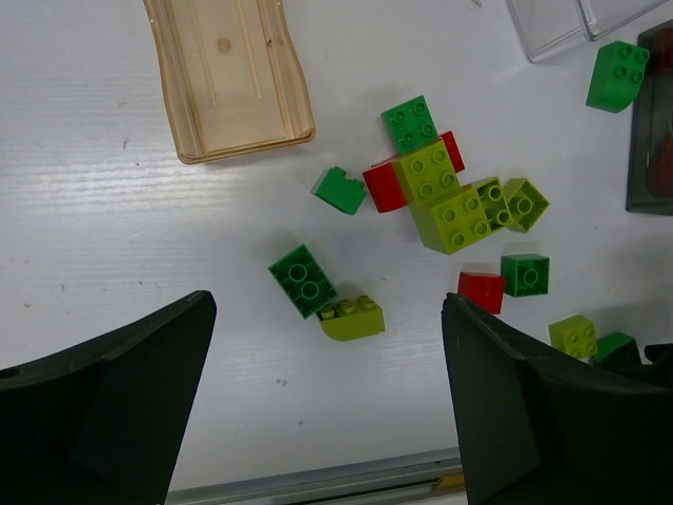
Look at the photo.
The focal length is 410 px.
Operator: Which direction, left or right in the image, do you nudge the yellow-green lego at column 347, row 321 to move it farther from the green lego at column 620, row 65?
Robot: left
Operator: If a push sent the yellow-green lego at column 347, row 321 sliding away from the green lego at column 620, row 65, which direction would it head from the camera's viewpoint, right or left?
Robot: left
